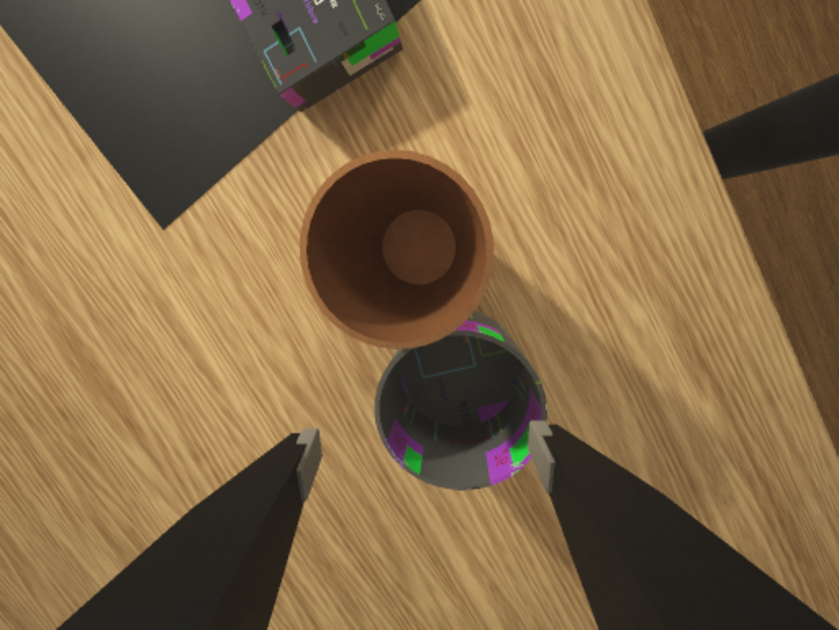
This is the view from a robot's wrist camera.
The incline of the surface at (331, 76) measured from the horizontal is 90°.
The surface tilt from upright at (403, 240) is 90°.
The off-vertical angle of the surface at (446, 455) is 2°.
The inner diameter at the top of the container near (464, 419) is 8.7 cm.
